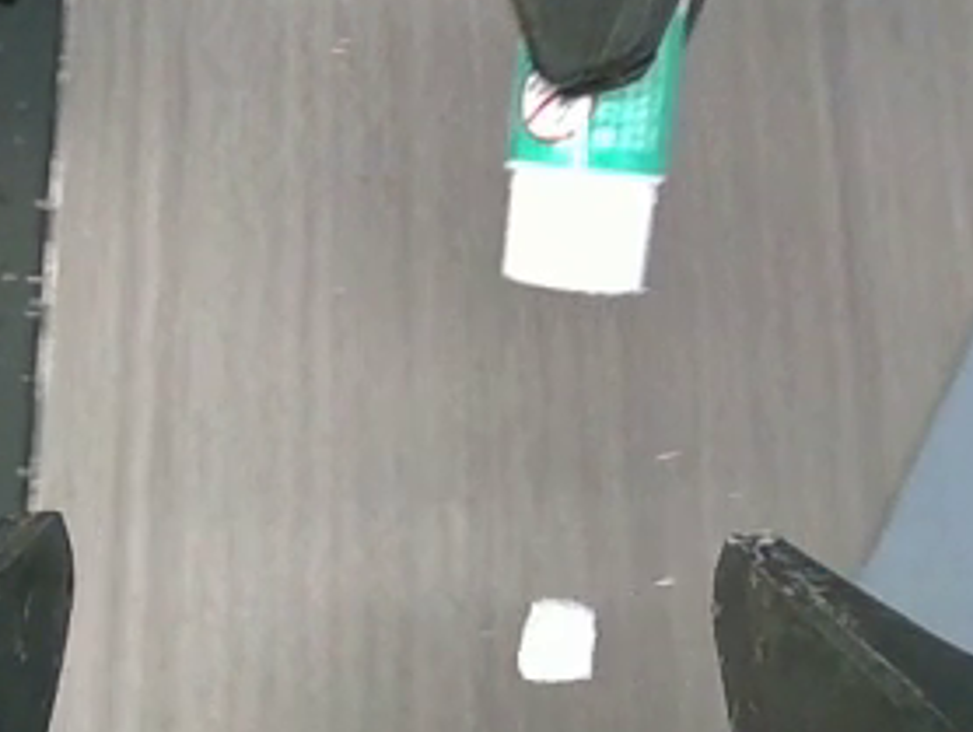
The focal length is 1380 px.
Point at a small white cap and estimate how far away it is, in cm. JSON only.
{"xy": [582, 225], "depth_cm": 16.3}
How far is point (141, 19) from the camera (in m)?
0.404
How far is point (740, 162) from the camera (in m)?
0.395
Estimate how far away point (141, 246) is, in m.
0.390
